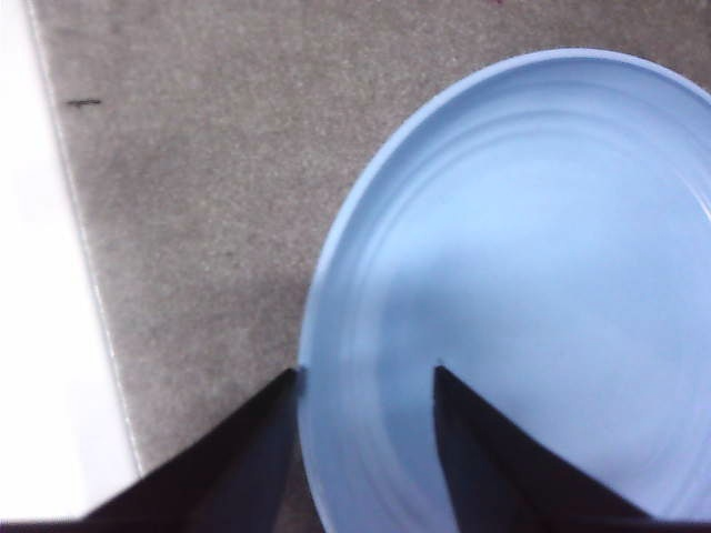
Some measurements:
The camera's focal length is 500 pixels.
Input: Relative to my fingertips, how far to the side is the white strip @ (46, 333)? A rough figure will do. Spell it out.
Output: nine centimetres left
